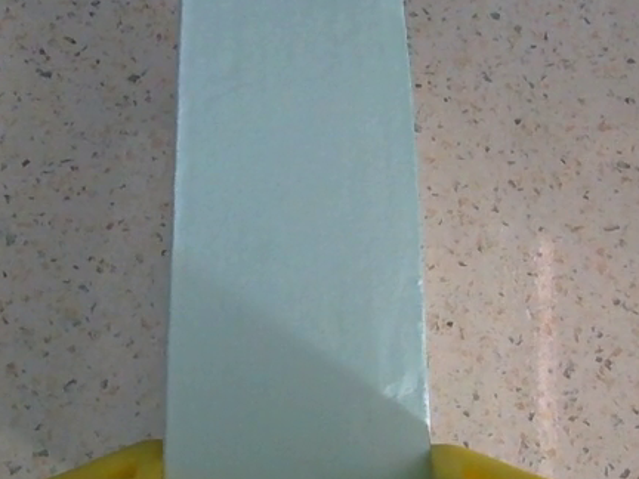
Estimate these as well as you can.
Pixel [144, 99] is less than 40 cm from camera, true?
Yes.

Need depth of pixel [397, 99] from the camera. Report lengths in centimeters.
10.1 cm.

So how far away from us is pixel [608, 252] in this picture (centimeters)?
21.4 cm.

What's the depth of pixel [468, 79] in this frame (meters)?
0.228 m.

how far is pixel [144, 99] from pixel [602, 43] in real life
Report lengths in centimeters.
18.3 cm.

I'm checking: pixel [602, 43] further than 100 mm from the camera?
Yes.

